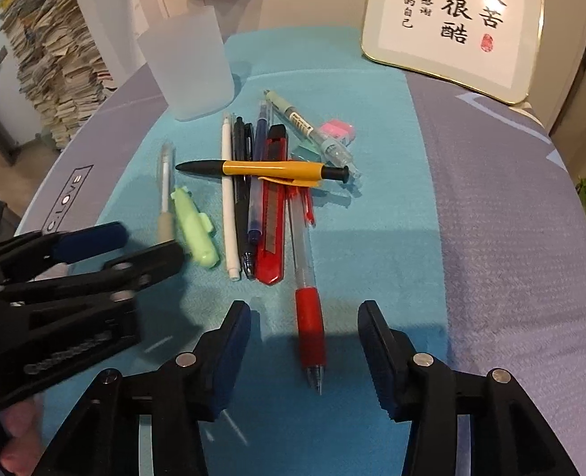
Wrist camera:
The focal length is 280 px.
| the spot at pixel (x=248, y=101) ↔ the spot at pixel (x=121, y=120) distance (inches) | 7 |
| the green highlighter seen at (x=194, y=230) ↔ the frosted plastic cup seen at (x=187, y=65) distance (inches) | 6 |
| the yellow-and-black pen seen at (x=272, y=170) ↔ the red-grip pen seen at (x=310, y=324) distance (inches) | 3 |
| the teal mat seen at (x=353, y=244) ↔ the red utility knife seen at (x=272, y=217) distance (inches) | 2 |
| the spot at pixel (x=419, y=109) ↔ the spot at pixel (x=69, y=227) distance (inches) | 13 |
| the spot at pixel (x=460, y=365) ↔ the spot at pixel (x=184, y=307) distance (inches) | 6 |
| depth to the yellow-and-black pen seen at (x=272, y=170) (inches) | 6 |
